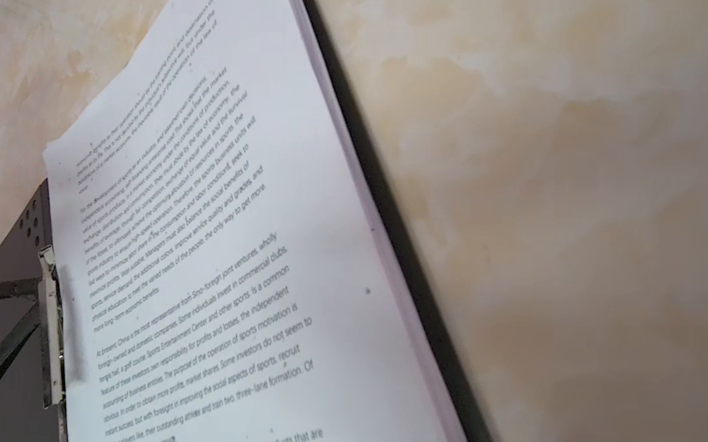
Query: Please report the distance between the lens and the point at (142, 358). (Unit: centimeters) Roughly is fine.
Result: 20
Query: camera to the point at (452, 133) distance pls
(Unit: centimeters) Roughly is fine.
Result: 14
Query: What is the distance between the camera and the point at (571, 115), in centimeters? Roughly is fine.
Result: 12
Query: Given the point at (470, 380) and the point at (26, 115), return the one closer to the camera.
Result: point at (470, 380)
